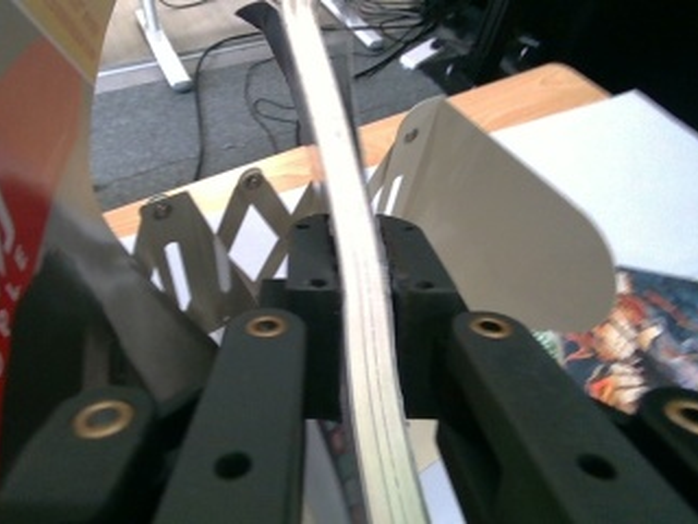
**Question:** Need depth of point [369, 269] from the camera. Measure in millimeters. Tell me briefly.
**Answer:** In this image, the depth of point [369, 269] is roughly 88 millimeters.

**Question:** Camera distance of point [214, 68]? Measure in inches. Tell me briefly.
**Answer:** The distance between the lens and point [214, 68] is 64.8 inches.

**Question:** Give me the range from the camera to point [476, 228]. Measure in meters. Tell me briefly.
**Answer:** Seen from the camera, point [476, 228] lies at a depth of 0.274 meters.

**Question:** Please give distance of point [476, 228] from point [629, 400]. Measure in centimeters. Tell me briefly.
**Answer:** The real-world distance between point [476, 228] and point [629, 400] is approximately 17.0 centimeters.

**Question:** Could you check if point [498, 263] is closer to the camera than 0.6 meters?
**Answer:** yes

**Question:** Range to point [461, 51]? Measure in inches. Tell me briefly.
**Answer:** From where the picture was taken, point [461, 51] is about 73.9 inches away.

